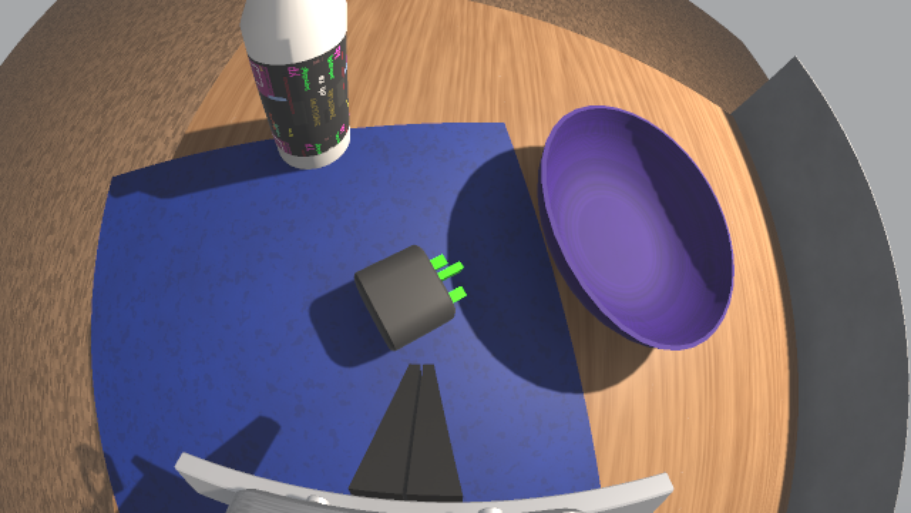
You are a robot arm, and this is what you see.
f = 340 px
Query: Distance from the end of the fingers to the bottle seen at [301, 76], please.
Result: 0.145 meters.
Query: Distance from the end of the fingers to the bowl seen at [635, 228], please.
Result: 0.226 meters.
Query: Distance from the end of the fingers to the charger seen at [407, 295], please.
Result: 0.060 meters.
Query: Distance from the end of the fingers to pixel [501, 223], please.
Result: 0.144 meters.
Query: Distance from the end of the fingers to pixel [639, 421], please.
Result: 0.195 meters.
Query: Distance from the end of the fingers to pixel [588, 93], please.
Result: 0.329 meters.
